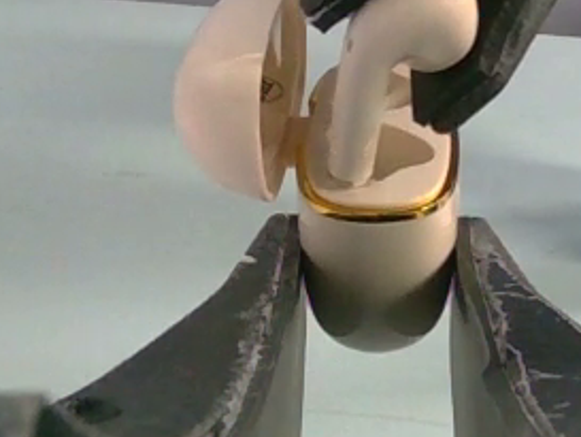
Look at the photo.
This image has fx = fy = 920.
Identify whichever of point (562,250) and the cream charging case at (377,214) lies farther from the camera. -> Point (562,250), by depth.
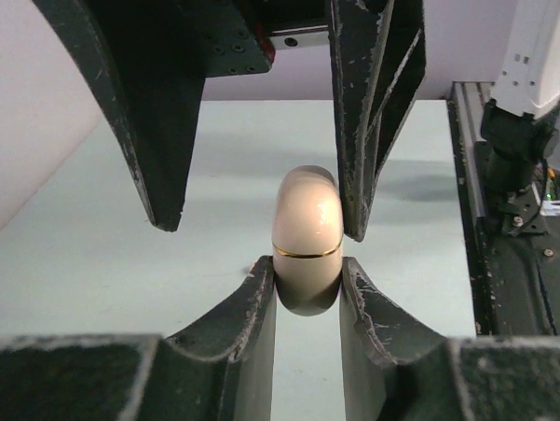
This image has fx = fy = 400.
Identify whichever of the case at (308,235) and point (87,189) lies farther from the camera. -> Point (87,189), by depth.
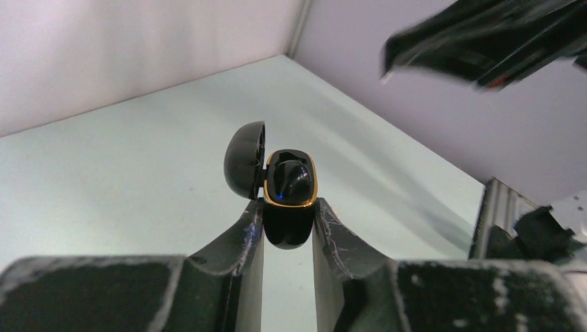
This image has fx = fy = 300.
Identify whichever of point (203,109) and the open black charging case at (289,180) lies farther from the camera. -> Point (203,109), by depth.
